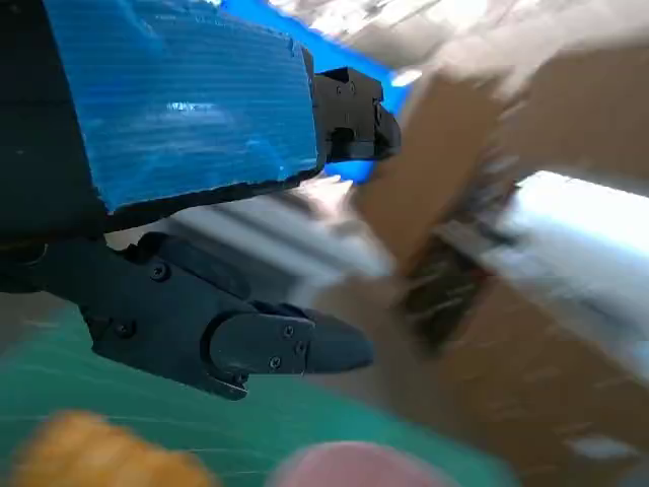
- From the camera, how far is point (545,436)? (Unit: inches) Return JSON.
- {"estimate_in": 63.6}
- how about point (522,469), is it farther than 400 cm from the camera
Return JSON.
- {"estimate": false}
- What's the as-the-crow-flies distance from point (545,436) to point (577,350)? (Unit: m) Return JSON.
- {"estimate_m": 0.381}
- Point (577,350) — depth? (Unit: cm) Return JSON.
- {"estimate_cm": 166.2}
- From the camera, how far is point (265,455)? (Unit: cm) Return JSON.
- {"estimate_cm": 35.1}
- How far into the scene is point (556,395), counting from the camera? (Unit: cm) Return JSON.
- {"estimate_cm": 165.4}
